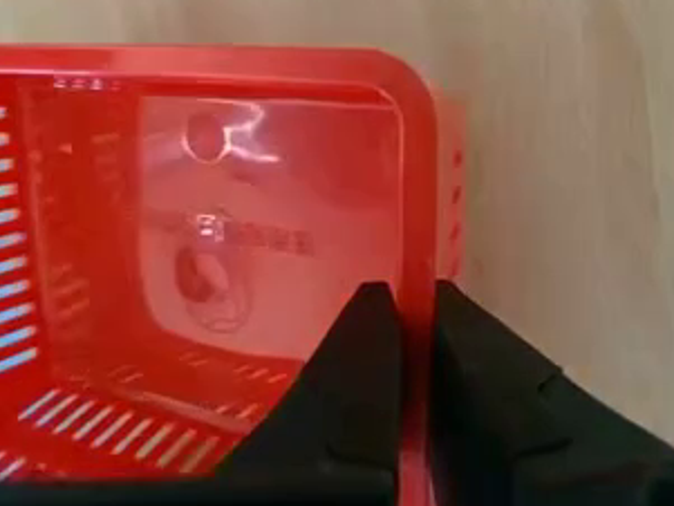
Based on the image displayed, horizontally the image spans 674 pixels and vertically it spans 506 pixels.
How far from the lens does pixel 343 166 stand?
168 millimetres

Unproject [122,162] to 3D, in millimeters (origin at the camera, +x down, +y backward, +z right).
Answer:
(-24, -186, -56)

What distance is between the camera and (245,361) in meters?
0.192

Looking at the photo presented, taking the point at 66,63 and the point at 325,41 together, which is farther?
the point at 325,41

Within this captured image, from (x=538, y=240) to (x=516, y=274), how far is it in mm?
10

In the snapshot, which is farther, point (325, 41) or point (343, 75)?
point (325, 41)

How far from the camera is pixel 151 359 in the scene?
20.0 centimetres

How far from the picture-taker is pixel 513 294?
176mm

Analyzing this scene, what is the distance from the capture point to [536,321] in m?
0.176

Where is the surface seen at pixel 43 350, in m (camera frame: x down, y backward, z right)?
(0.027, -0.202, -0.081)

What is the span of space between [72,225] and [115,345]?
3.5cm

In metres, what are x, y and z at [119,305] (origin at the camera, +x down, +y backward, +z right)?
(0.014, -0.199, -0.059)

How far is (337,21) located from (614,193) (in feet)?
0.248

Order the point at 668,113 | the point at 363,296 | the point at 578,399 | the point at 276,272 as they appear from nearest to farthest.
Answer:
the point at 578,399 < the point at 363,296 < the point at 668,113 < the point at 276,272

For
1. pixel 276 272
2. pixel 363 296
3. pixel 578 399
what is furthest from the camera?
pixel 276 272

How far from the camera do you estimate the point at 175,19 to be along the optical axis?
7.33 inches

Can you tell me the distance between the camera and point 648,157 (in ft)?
0.507

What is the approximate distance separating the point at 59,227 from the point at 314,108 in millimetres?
80

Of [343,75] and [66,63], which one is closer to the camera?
[343,75]

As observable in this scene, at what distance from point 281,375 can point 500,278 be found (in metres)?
0.060

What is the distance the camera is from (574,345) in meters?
0.174

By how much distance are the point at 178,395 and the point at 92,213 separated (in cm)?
5.3

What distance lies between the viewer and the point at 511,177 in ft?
0.547
